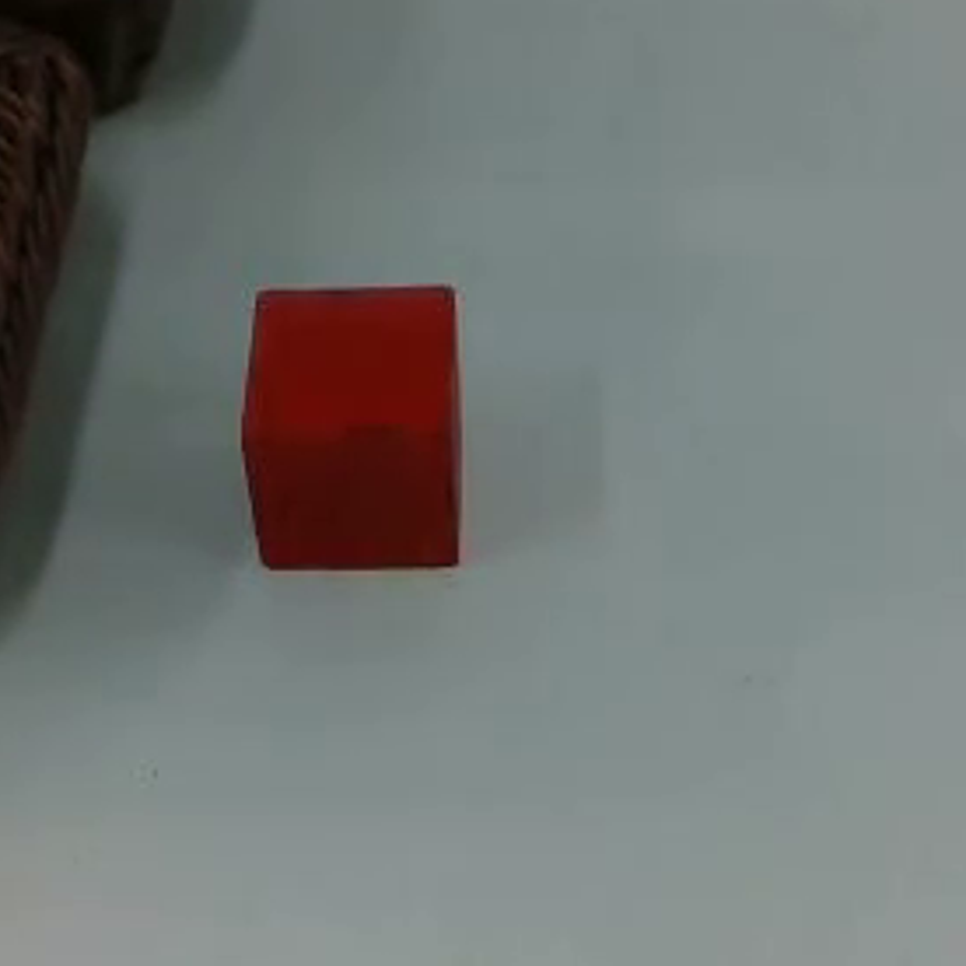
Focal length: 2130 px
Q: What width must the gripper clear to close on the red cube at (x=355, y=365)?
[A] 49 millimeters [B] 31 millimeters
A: A
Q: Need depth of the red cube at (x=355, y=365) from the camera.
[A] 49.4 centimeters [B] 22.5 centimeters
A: A
